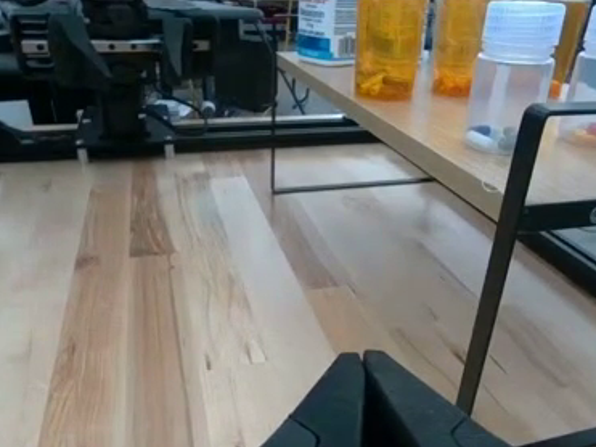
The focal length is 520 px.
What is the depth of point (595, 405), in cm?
30.7
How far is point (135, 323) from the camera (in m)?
0.366
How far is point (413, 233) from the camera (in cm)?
50.0
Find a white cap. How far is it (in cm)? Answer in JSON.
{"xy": [521, 23], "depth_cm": 21.9}
